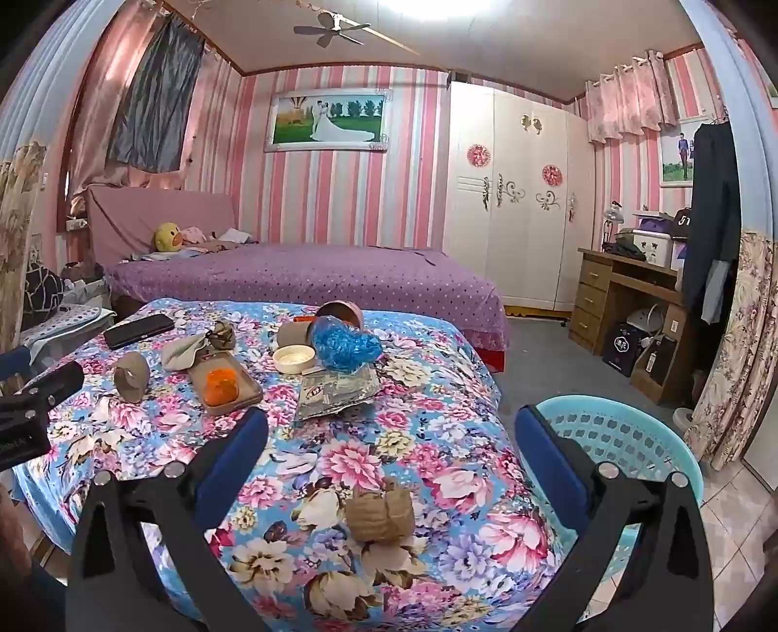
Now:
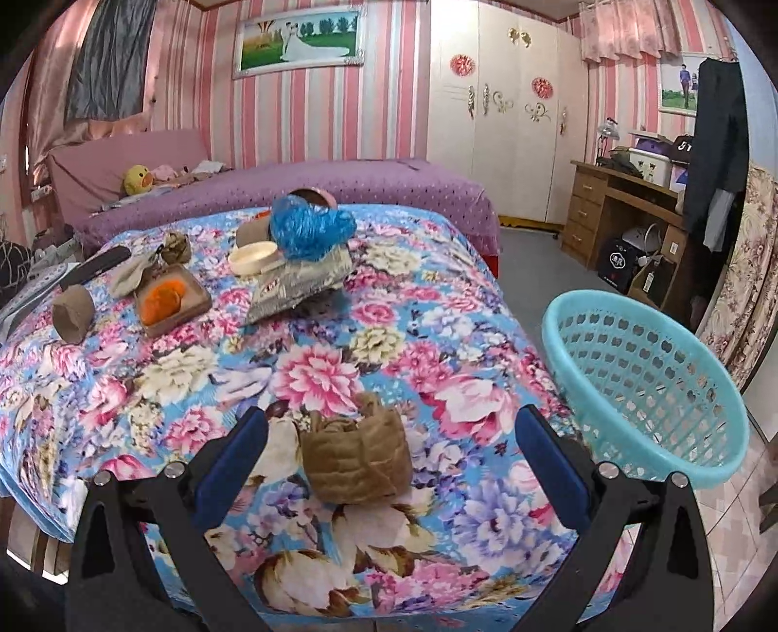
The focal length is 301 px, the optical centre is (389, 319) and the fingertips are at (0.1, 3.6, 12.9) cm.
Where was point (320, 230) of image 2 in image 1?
[354, 351]
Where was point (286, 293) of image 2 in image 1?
[329, 400]
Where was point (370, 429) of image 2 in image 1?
[391, 497]
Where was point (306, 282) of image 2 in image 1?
[345, 394]
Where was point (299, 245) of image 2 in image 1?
[337, 360]
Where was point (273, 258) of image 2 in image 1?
[311, 363]
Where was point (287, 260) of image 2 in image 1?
[324, 368]
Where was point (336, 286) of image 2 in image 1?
[368, 401]
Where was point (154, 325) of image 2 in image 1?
[216, 407]
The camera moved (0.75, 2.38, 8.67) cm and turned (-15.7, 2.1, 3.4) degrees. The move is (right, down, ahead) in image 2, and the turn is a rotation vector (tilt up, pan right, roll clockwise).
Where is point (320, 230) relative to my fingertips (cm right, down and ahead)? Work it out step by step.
Same point in image 1: (354, 351)
Lens distortion: too large to triangulate
Depth by eye ≈ 25.2 cm
Right of the camera ≈ -6.1 cm
Down from the camera ≈ -7.8 cm
From the fingertips = (right, down, depth) - fingertips = (-6.1, -7.8, 25.2) - (0.1, 3.6, 12.9) = (-6.2, -11.4, 12.3) cm
Would the fingertips close on that exact spot? no
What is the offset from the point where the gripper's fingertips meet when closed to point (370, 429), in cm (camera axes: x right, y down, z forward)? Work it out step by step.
Same point in image 1: (391, 497)
Lens distortion: too large to triangulate
Depth by eye ≈ 11.3 cm
Right of the camera ≈ -0.8 cm
Down from the camera ≈ 4.3 cm
From the fingertips = (right, down, depth) - fingertips = (-0.8, 4.3, 11.3) - (0.1, 3.6, 12.9) = (-0.9, 0.7, -1.6) cm
Would the fingertips close on that exact spot? yes
